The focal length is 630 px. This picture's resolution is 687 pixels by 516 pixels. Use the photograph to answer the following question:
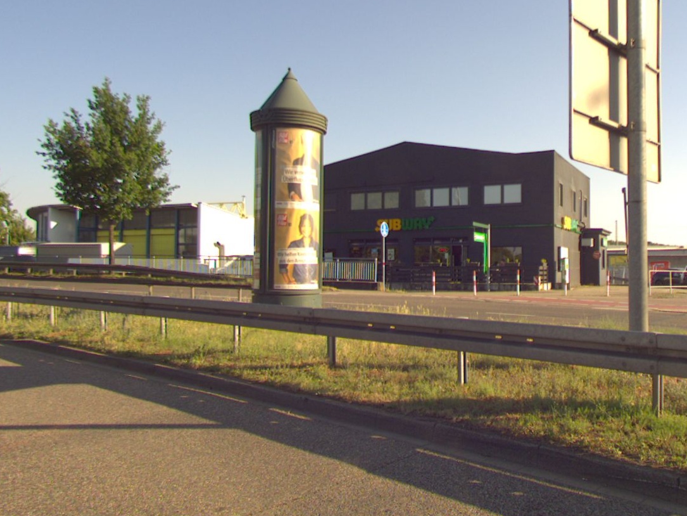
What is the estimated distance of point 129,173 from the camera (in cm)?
3344

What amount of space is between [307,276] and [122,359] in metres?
5.29

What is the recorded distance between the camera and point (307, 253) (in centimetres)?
1401

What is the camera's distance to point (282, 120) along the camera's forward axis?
541 inches

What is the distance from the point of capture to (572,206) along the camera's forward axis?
37528 millimetres

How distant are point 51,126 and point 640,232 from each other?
3202cm

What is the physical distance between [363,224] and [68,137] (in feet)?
53.3

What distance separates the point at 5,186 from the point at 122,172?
13.7 metres

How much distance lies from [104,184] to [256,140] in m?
22.4

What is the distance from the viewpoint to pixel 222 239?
5431cm

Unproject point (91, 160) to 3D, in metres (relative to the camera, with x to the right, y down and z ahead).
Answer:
(-12.32, -4.74, 33.60)

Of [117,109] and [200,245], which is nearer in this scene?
[117,109]

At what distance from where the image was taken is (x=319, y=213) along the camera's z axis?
47.3 feet

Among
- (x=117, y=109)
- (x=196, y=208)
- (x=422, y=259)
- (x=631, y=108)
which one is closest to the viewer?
(x=631, y=108)

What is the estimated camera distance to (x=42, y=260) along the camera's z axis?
4440cm

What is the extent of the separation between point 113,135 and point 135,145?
44.2 inches

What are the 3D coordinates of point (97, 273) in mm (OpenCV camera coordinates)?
(-12390, 752, 34748)

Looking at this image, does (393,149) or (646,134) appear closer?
(646,134)

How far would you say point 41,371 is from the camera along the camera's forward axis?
370 inches

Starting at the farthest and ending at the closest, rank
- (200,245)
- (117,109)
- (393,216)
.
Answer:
(200,245) → (393,216) → (117,109)

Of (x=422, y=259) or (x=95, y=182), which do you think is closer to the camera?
(x=95, y=182)

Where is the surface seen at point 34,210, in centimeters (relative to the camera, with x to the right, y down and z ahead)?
(-2615, -398, 5884)

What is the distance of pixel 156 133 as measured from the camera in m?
35.4
